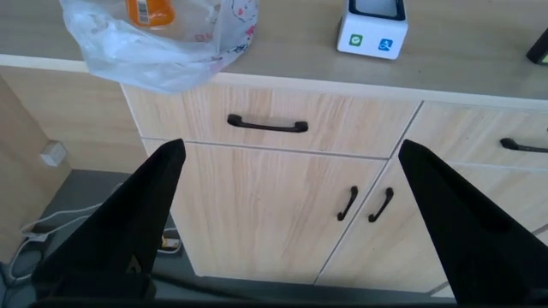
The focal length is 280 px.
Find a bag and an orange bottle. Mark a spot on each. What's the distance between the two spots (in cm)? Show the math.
Bag: pixel (166, 59), depth ≈ 33.2 cm
Orange bottle: pixel (151, 13), depth ≈ 41.6 cm
Offset in the image plane ≈ 11.2 cm
Depth offset = 41.6 - 33.2 = 8.4 cm
Total distance = sqrt(offset in the image plane^2 + depth offset^2) = sqrt(11.2^2 + 8.4^2) = 14.0 cm
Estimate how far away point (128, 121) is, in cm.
112.0
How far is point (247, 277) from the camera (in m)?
1.023
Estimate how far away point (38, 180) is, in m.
1.188
